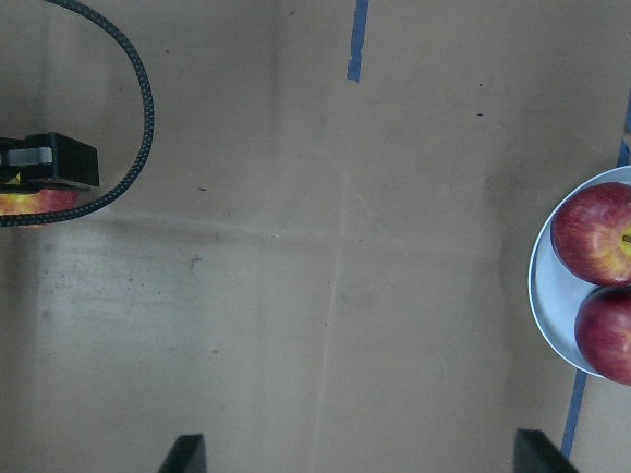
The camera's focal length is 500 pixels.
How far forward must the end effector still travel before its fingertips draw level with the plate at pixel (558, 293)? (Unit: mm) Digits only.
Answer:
281
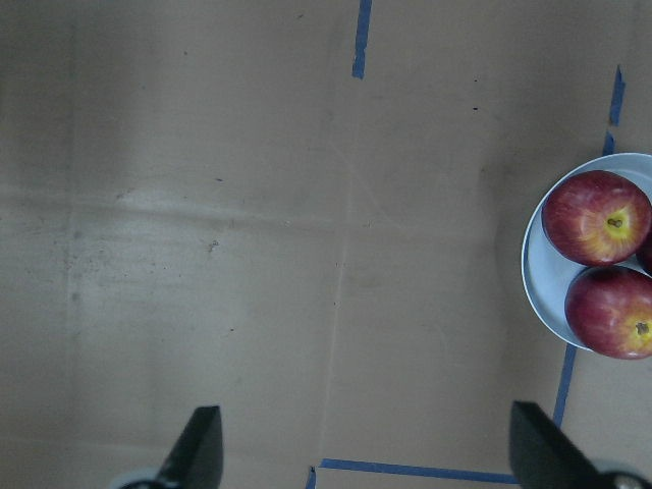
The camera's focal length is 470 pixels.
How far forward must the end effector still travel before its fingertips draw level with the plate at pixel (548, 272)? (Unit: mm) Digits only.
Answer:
285
